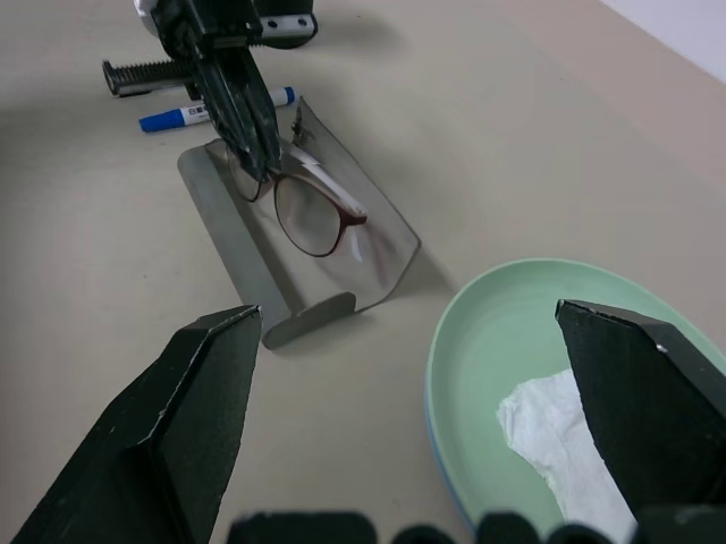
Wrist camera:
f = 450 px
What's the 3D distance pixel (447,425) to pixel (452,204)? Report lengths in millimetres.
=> I get 159 millimetres.
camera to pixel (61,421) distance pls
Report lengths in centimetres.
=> Estimated at 19.8 centimetres.
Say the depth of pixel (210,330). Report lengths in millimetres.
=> The depth is 79 millimetres.
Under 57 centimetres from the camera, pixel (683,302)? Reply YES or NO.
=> YES
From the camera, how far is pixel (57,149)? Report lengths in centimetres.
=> Approximately 28.9 centimetres.
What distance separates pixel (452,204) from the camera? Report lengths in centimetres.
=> I'd say 31.4 centimetres.
